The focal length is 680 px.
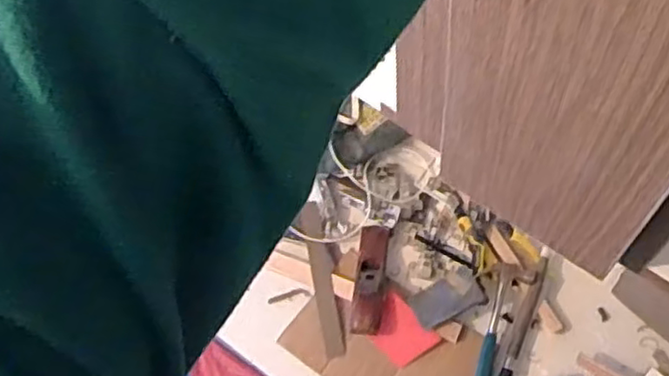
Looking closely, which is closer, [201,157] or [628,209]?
[201,157]

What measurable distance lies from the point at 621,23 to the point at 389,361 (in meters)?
0.875

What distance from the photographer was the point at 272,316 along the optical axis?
3.843 feet

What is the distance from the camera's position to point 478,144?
493 mm

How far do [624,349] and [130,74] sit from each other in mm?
1093

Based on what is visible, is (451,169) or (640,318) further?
(640,318)

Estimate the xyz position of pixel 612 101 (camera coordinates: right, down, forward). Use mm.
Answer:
(152, -48, 359)

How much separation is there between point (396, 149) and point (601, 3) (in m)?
0.952

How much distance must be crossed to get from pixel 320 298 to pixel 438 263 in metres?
0.210

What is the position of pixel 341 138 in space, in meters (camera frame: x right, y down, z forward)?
(0.014, -0.086, 1.205)

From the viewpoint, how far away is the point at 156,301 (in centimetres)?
18.4

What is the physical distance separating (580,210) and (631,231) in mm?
39

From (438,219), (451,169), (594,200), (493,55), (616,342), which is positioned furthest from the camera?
(438,219)

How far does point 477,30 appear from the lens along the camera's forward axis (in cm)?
39.1

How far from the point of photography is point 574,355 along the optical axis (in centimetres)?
107.0

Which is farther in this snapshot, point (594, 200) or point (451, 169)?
point (451, 169)

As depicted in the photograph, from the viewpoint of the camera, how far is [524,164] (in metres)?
0.479

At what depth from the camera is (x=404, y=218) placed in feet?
3.949

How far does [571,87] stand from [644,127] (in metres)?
0.046

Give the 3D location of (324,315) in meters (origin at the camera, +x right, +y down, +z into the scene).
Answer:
(-0.014, 0.215, 1.153)

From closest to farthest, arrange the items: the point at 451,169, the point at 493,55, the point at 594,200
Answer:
the point at 493,55 → the point at 594,200 → the point at 451,169

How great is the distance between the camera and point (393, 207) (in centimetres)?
120.8

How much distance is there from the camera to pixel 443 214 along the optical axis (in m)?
1.207
